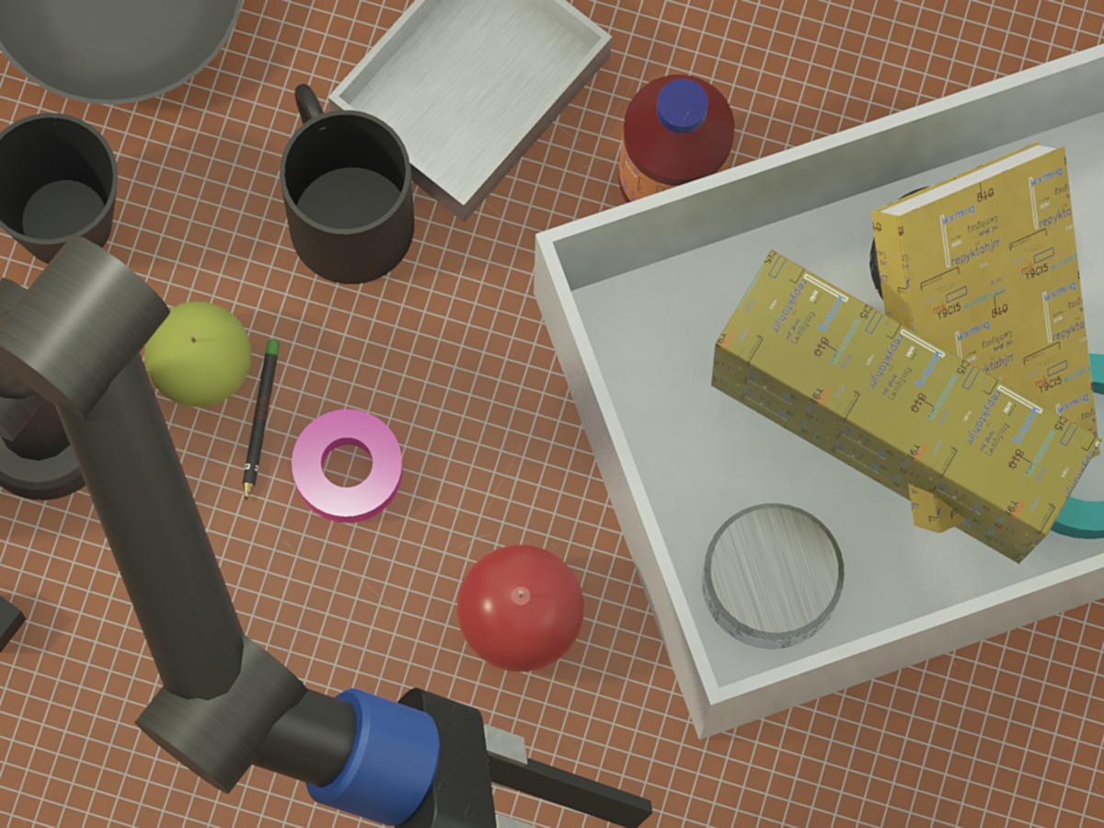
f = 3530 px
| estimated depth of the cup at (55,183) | 7.3 ft |
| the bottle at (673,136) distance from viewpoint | 6.9 ft |
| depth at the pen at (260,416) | 7.2 ft |
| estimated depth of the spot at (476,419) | 7.2 ft |
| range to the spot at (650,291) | 7.2 ft |
